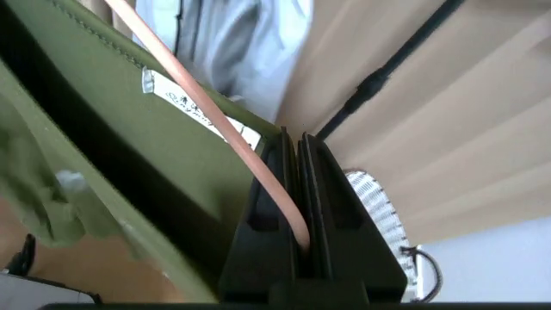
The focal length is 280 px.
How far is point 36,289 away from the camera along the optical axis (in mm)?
586
